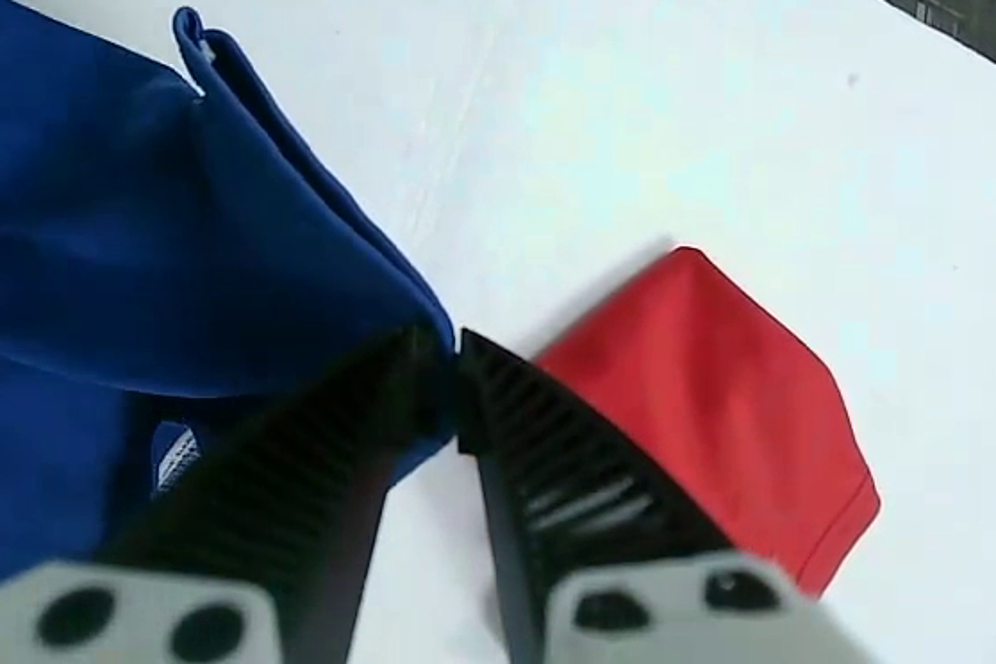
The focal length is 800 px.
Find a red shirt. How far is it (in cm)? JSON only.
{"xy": [716, 397], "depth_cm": 34.1}
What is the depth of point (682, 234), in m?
0.392
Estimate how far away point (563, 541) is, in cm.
8.8
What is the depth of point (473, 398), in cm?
12.2
